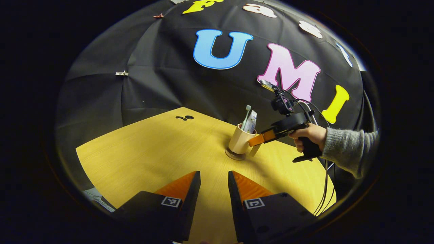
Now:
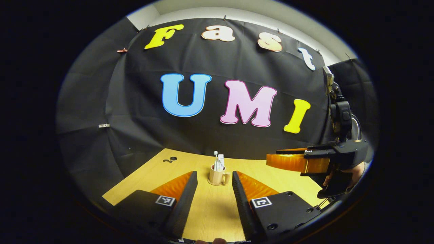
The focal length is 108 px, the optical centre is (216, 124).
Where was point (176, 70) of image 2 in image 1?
[214, 27]
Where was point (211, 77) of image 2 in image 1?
[252, 36]
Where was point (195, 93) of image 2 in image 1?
[232, 47]
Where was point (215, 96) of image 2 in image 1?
[255, 55]
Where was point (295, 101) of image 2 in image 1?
[337, 86]
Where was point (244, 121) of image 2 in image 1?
[284, 88]
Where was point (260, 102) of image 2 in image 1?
[303, 74]
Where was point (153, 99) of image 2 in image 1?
[183, 52]
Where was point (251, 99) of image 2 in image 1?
[295, 67]
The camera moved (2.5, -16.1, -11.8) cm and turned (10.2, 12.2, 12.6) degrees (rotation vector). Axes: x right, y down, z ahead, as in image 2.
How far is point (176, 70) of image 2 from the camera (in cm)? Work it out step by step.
In image 1: (214, 27)
Lens distortion: too large to triangulate
Depth by eye ~ 58.8 cm
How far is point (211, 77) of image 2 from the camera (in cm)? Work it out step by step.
In image 1: (252, 36)
Lens distortion: too large to triangulate
Depth by eye ~ 60.7 cm
